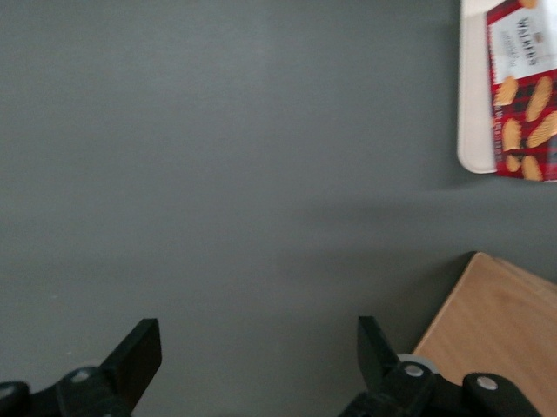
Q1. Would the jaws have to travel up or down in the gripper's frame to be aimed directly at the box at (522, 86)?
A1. It's up in the gripper's frame.

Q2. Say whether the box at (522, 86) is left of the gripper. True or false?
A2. false

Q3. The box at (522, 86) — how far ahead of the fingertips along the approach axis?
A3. 0.263 m from the fingertips.

